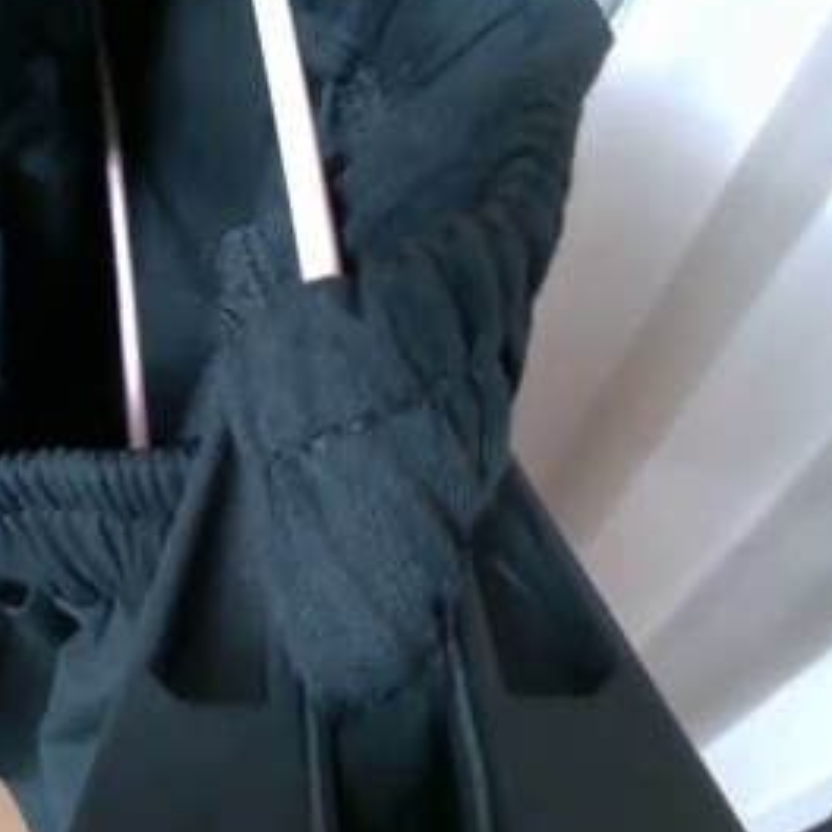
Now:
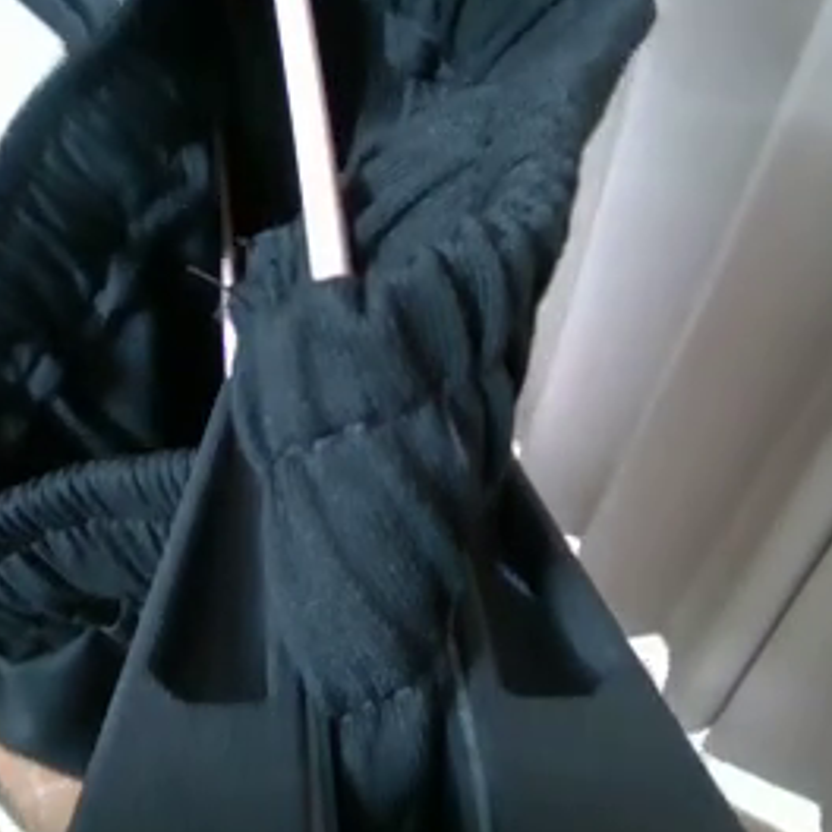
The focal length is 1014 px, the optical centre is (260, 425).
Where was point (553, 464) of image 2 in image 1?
hidden
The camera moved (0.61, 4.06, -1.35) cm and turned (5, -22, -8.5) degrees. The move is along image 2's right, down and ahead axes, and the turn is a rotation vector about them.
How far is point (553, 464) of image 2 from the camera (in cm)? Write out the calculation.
Same point in image 1: hidden, so can't triangulate
Depth ≈ 135.7 cm
